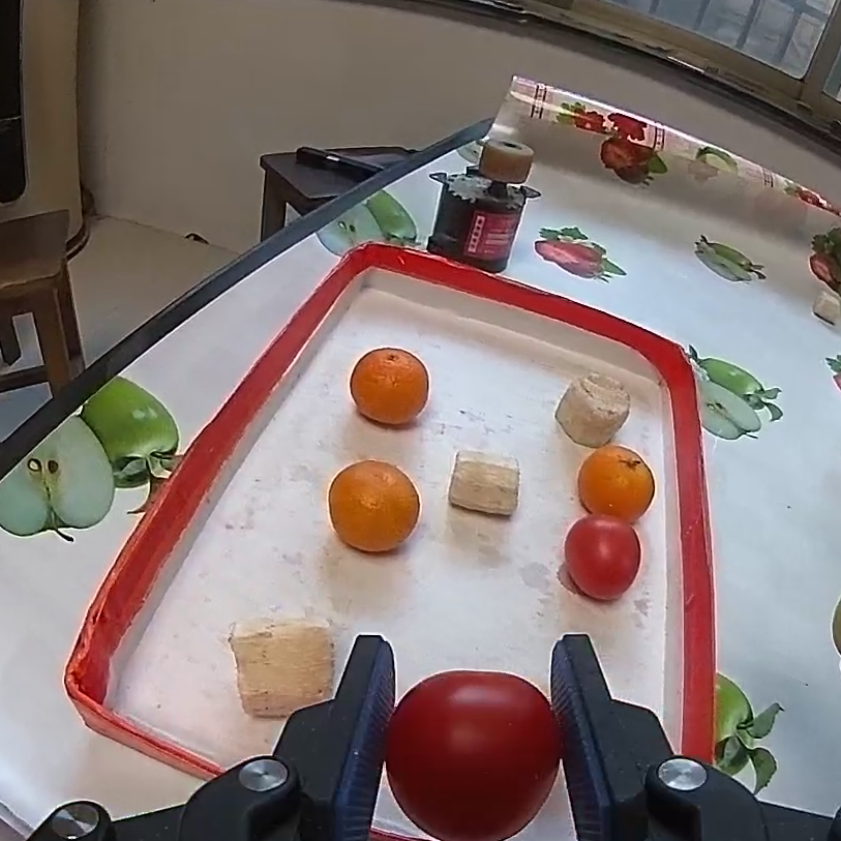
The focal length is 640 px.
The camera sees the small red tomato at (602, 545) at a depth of 245 mm.
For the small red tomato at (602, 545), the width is 30 mm.
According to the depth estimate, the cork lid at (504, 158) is 368 mm from the camera.
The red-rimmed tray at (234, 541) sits 235 mm from the camera.
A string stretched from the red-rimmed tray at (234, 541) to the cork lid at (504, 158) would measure 290 mm.
